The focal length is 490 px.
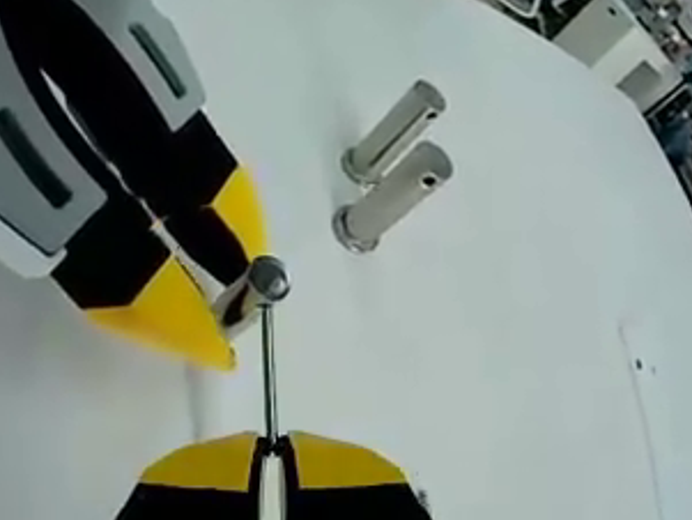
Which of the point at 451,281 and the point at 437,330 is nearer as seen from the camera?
the point at 437,330

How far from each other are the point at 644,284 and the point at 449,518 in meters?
0.376

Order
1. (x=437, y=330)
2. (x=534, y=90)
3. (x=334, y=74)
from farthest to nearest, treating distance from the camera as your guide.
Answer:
(x=534, y=90), (x=334, y=74), (x=437, y=330)

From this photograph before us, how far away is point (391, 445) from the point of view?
202 millimetres

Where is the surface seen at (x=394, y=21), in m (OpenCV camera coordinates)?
(0.049, -0.204, 0.388)

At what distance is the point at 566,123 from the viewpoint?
513 millimetres

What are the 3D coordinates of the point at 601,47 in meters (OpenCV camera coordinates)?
(1.784, -1.335, 2.720)

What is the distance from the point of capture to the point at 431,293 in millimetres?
256

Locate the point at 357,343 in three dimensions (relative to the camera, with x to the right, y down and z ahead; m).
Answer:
(0.006, 0.037, 0.215)

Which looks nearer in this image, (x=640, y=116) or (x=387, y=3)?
(x=387, y=3)

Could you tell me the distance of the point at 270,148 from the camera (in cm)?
23.9

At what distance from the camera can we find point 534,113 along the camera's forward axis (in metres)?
0.465

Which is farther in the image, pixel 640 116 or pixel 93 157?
pixel 640 116

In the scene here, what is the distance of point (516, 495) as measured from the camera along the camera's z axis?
0.751ft

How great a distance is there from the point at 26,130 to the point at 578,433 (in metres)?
0.328

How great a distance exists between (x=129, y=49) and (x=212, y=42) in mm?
157

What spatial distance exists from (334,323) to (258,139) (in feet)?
0.327

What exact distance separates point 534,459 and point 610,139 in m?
0.525

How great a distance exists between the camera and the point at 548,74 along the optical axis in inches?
22.43

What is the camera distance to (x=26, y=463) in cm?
12.1

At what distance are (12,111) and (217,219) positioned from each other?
0.221 feet

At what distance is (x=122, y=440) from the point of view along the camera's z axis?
0.143 meters

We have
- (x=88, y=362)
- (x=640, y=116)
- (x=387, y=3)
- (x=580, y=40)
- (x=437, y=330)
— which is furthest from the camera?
(x=580, y=40)
